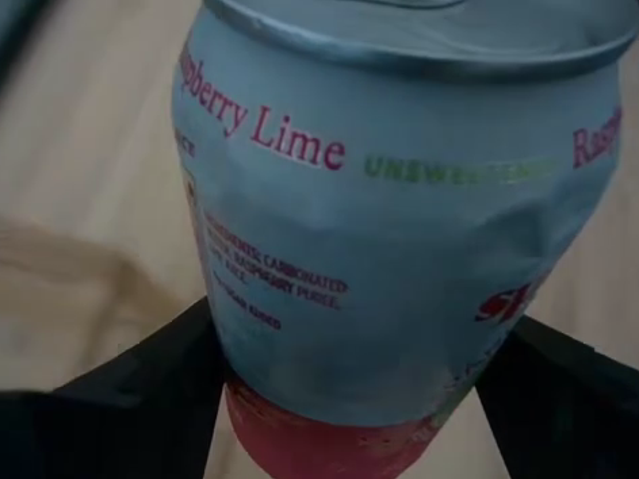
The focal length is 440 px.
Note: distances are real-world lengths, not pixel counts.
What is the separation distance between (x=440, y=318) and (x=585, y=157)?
0.03 metres

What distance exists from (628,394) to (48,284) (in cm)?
39.3

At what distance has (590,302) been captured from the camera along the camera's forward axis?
384mm

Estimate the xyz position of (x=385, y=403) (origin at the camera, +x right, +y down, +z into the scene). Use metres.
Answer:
(0.011, 0.028, 0.074)

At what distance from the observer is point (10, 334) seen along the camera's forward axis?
336mm

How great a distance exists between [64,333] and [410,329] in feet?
1.17

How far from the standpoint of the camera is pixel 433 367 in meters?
0.07

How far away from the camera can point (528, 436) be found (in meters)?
0.08

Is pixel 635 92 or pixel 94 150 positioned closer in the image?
pixel 94 150

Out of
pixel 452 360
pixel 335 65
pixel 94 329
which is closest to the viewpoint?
pixel 335 65

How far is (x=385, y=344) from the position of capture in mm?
63

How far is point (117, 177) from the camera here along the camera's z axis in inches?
15.47

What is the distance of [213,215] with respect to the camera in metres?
0.06

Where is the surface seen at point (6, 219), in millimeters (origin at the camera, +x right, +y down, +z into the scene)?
(-269, -17, 370)

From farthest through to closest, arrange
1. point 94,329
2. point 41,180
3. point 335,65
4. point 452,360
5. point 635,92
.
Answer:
point 635,92
point 41,180
point 94,329
point 452,360
point 335,65

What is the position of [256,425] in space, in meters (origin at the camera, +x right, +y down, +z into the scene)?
(-0.013, 0.038, 0.089)

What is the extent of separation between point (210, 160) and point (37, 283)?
36.8cm

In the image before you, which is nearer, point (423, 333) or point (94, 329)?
point (423, 333)

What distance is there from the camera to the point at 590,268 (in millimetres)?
396

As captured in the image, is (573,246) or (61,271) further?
(573,246)

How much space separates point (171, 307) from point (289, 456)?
289mm

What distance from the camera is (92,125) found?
0.41 m

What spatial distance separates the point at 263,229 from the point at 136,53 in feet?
1.53
